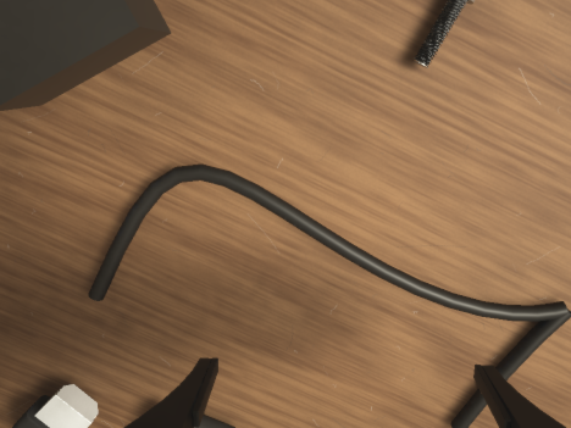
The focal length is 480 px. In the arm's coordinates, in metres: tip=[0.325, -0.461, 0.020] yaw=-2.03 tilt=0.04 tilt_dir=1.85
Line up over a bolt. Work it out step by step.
Bolt: at (448, 17)
Going straight down, the gripper lands at: (342, 299)
Gap right in the image ≈ 0.030 m
Gap up in the image ≈ 0.104 m
Image right, in the arm's axes = (cos(yaw), sin(yaw)) = (cos(-2.03), sin(-2.03)) = (-0.443, -0.896)
Image up, in the arm's axes = (-sin(yaw), cos(yaw)) = (0.896, -0.443)
Move = gap right · image right + gap up · image up = 0.030 · (-0.443, -0.896) + 0.104 · (0.896, -0.443) = (0.080, -0.073) m
Goal = tip + move = (0.325, -0.461) + (0.080, -0.073) = (0.405, -0.534) m
Length of the move = √(0.080² + (-0.073)²) = 0.108 m
Lined up to begin with (within 0.02 m)? 0.108 ≥ 0.02, so no
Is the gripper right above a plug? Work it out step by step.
Plug: at (60, 410)
Going straight down, the gripper lands at: (342, 299)
Gap right in the image ≈ -0.112 m
Gap up in the image ≈ -0.048 m
Image right, in the arm's axes = (cos(yaw), sin(yaw)) = (cos(-2.03), sin(-2.03)) = (-0.443, -0.896)
Image up, in the arm's axes = (-sin(yaw), cos(yaw)) = (0.896, -0.443)
Move = gap right · image right + gap up · image up = -0.112 · (-0.443, -0.896) + (-0.048) · (0.896, -0.443) = (0.007, 0.122) m
Goal = tip + move = (0.325, -0.461) + (0.007, 0.122) = (0.332, -0.339) m
Length of the move = √(0.007² + 0.122²) = 0.122 m
Lined up (within 0.02 m)? 0.122 ≥ 0.02, so no
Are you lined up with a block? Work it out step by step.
Block: at (68, 24)
Going straight down, the gripper lands at: (342, 299)
Gap right in the image ≈ -0.083 m
Gap up in the image ≈ 0.098 m
Image right, in the arm's axes = (cos(yaw), sin(yaw)) = (cos(-2.03), sin(-2.03)) = (-0.443, -0.896)
Image up, in the arm's axes = (-sin(yaw), cos(yaw)) = (0.896, -0.443)
Move = gap right · image right + gap up · image up = -0.083 · (-0.443, -0.896) + 0.098 · (0.896, -0.443) = (0.125, 0.031) m
Goal = tip + move = (0.325, -0.461) + (0.125, 0.031) = (0.450, -0.430) m
Length of the move = √(0.125² + 0.031²) = 0.129 m
Lined up (within 0.02 m)? 0.129 ≥ 0.02, so no
